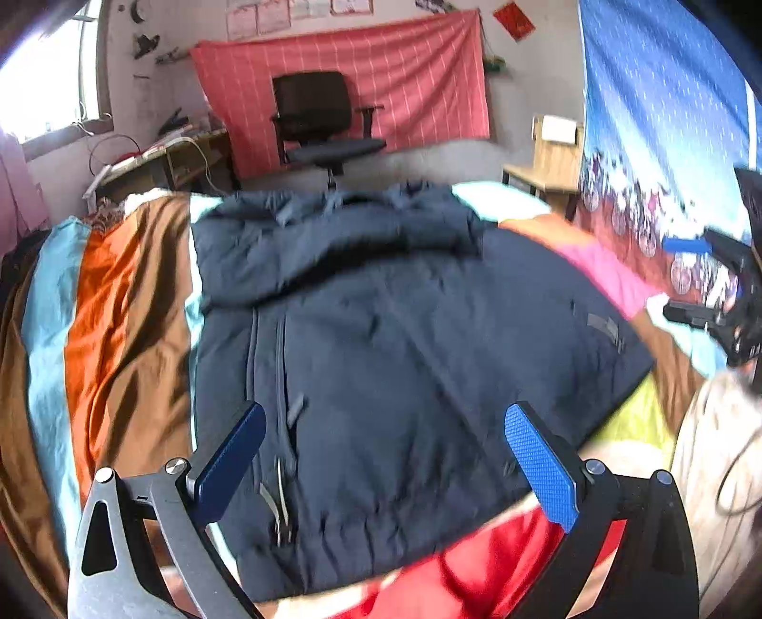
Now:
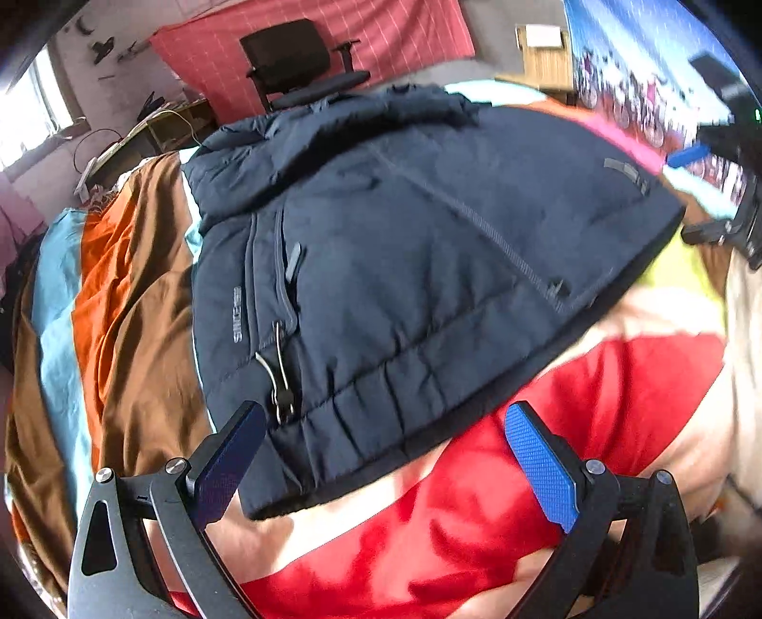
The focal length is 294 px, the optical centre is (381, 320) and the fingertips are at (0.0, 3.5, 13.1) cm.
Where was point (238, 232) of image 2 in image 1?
[239, 333]
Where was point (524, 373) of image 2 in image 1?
[470, 527]
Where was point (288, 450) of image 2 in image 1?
[285, 563]
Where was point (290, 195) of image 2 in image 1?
[293, 309]
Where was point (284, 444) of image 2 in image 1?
[281, 558]
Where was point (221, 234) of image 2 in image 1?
[222, 330]
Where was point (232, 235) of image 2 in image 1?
[233, 335]
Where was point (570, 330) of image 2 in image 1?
[513, 497]
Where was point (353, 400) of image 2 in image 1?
[338, 541]
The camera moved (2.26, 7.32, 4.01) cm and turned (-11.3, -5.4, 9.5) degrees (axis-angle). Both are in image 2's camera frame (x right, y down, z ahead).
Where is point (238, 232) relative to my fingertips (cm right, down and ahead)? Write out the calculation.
Same point in image 1: (239, 333)
Lens distortion: too large to triangulate
Depth by eye ≈ 24.8 cm
Right of the camera ≈ -13.8 cm
Down from the camera ≈ -8.5 cm
Offset = (right, down, depth) − fingertips = (-13.8, -8.5, 24.8) − (0.0, 3.5, 13.1) = (-13.8, -12.0, 11.7) cm
Between the fingers? no
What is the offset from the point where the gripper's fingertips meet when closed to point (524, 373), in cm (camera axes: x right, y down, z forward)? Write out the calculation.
Same point in image 1: (470, 527)
Lens distortion: too large to triangulate
Depth by eye ≈ 13.9 cm
Right of the camera ≈ 7.4 cm
Down from the camera ≈ 2.7 cm
Offset = (right, down, depth) − fingertips = (7.4, 2.7, 13.9) − (0.0, 3.5, 13.1) = (7.4, -0.8, 0.8) cm
Between the fingers? no
